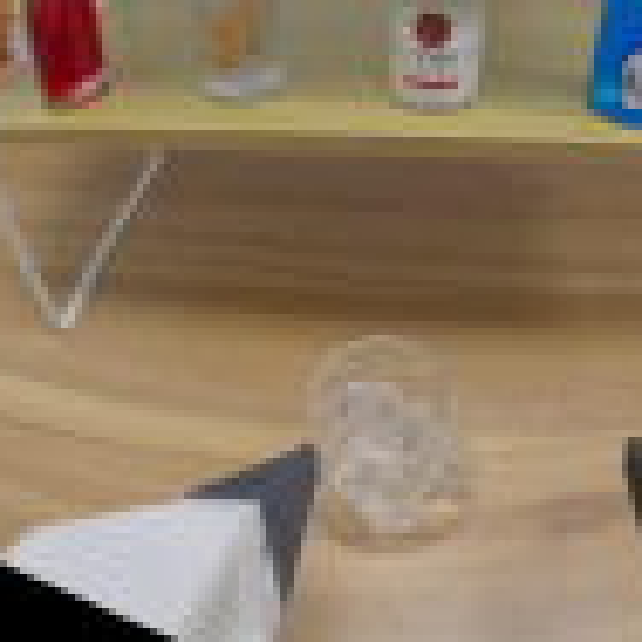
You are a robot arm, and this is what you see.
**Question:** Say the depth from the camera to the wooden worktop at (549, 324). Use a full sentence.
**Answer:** The distance from the camera to the wooden worktop at (549, 324) is 14.1 inches.

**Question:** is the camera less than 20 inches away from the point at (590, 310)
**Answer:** Yes

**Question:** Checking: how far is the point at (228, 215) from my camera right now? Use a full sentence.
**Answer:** Measured from the camera, the point at (228, 215) is 18.0 inches away.

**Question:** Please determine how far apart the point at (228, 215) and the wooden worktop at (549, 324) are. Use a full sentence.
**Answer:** The point at (228, 215) and the wooden worktop at (549, 324) sit about 9.9 inches from each other.

